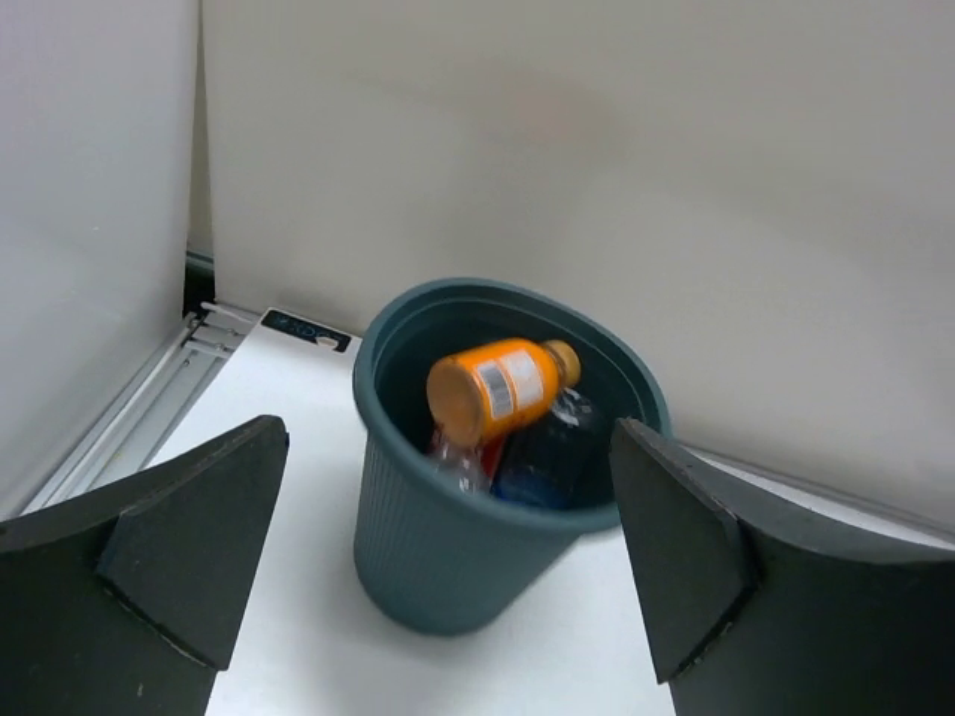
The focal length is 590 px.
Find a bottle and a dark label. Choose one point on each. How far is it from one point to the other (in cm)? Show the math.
Bottle: pixel (493, 388), depth ≈ 39.7 cm
Dark label: pixel (279, 321), depth ≈ 73.2 cm
Difference in the image plane ≈ 26.1 cm
Depth difference = 73.2 - 39.7 = 33.5 cm
Distance = √(difference in the image plane² + depth difference²) = √(26.1² + 33.5²) = 42.5 cm
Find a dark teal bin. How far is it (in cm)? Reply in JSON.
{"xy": [445, 555], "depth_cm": 39.3}
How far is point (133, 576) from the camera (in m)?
0.09
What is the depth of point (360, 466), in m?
0.61
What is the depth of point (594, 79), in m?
0.51
